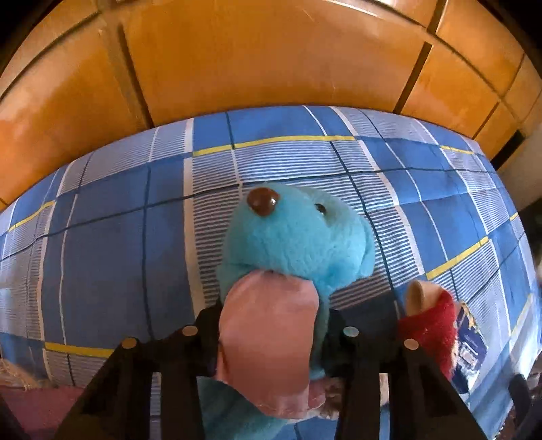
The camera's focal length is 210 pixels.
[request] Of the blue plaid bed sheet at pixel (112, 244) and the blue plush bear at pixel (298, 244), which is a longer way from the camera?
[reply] blue plaid bed sheet
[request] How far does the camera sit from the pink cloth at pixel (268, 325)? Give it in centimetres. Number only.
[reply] 7.7
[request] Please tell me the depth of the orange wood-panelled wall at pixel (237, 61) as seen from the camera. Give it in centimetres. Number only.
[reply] 16.0
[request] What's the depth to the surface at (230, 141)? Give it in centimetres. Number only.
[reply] 17.9
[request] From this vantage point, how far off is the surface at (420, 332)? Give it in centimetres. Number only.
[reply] 8.5
